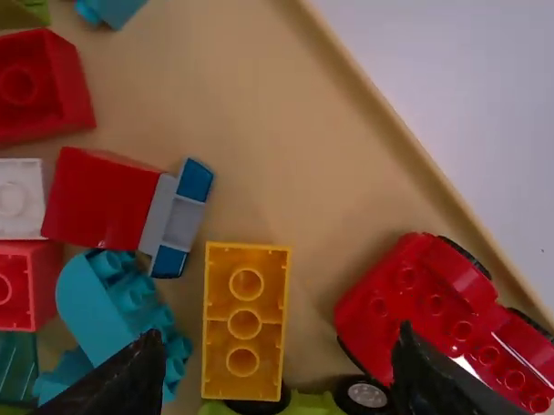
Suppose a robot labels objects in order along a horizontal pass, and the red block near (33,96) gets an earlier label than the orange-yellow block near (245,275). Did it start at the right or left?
left
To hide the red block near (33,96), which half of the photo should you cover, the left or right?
left
